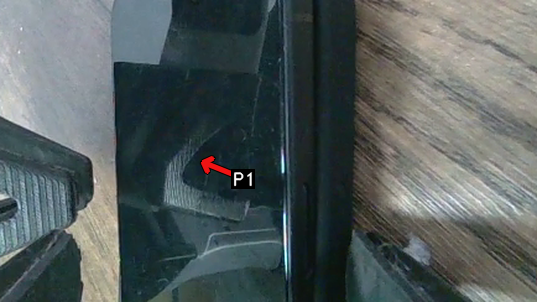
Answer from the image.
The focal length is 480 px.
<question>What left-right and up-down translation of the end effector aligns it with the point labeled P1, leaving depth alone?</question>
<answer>Translate 0.3 cm to the left and 1.0 cm up.</answer>
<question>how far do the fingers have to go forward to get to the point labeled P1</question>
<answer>2.0 cm in the pointing direction.</answer>
